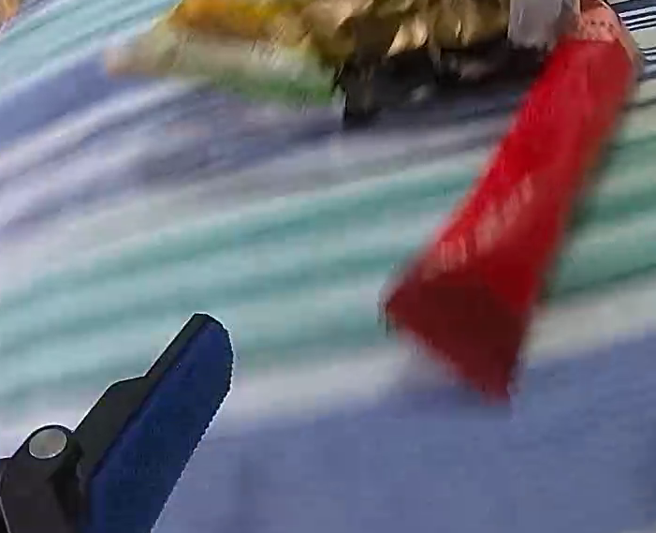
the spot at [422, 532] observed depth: 5.2 in
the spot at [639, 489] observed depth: 4.7 in
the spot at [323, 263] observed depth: 6.9 in
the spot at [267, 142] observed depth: 8.1 in
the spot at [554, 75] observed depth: 5.9 in
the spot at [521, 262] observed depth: 5.3 in
